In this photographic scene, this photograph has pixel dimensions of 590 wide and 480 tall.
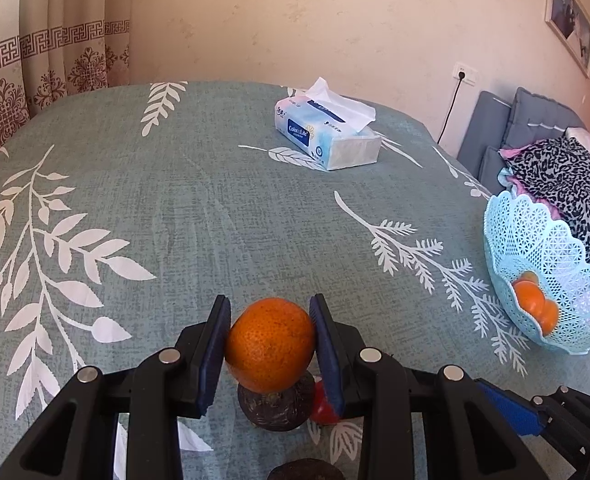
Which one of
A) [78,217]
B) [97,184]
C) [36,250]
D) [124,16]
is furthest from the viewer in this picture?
[124,16]

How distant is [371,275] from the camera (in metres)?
0.223

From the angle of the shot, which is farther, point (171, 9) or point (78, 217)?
point (171, 9)

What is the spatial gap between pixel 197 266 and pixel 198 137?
19.9cm

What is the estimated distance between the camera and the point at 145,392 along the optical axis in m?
0.059

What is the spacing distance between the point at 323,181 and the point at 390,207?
7.8 cm

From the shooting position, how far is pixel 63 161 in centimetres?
24.0

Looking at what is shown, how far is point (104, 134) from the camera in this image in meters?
0.294

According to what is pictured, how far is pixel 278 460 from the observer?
0.381 feet

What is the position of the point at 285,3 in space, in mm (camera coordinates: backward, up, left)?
(-768, 866, 12)

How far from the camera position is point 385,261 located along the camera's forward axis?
0.779ft

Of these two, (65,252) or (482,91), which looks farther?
(482,91)

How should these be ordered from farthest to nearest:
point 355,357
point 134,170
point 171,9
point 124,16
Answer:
1. point 171,9
2. point 124,16
3. point 134,170
4. point 355,357

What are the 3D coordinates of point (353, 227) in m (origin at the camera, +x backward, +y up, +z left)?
(-0.259, 0.011, -0.054)

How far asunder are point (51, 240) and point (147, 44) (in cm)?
97.8

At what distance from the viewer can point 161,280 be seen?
0.592 feet

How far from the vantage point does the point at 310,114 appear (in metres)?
0.330

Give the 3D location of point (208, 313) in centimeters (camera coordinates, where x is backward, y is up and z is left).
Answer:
(-17.1, -4.8, 5.5)

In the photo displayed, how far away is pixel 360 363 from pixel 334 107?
33.2 centimetres

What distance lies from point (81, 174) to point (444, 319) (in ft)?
1.234

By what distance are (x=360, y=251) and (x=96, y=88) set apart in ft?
2.443

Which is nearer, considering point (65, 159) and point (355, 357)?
point (355, 357)

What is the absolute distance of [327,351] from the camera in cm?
8.9
